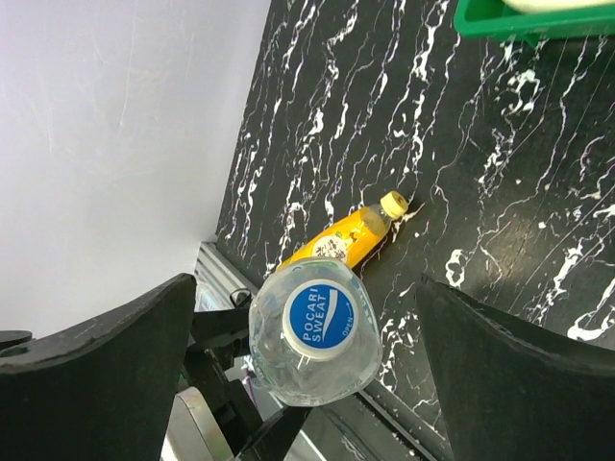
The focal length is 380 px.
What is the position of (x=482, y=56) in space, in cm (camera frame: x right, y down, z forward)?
(18.5, -19.3, 40.2)

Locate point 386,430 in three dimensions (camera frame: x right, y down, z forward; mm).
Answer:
(96, 249, 475)

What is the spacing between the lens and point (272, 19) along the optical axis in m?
0.706

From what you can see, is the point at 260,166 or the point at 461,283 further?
the point at 260,166

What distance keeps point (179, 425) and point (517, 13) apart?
439 millimetres

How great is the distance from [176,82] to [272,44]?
0.641ft

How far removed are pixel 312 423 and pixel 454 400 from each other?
526mm

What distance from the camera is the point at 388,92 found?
0.495 m

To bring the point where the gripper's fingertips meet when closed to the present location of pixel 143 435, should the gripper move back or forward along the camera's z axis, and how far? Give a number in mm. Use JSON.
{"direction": "back", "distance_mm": 50}

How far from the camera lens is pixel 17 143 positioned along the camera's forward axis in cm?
61.0

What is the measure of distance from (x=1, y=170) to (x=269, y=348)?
681mm

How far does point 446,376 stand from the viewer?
11.2 centimetres

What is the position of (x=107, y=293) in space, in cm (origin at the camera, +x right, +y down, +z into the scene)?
(-43.8, 12.6, 80.2)

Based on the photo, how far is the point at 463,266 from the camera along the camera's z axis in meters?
0.410

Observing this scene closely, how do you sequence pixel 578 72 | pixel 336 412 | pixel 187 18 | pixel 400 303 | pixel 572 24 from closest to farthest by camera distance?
1. pixel 572 24
2. pixel 578 72
3. pixel 400 303
4. pixel 336 412
5. pixel 187 18

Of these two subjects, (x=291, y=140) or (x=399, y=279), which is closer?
(x=399, y=279)

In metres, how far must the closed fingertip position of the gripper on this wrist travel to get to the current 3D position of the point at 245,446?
0.133

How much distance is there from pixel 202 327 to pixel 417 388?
1.024 ft

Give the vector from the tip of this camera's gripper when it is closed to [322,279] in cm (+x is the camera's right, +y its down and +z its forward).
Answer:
(0.6, -0.1, 0.2)

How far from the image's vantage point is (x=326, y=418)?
1.807 feet

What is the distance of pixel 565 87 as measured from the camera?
13.52 inches

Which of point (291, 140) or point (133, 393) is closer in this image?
point (133, 393)

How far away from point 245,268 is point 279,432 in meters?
0.523

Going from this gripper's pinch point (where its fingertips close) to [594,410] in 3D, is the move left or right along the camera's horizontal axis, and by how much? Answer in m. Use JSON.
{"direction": "right", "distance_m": 0.043}

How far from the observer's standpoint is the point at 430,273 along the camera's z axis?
43.9cm

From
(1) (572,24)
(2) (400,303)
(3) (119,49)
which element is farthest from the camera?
(3) (119,49)

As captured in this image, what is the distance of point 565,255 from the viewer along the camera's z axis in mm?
338
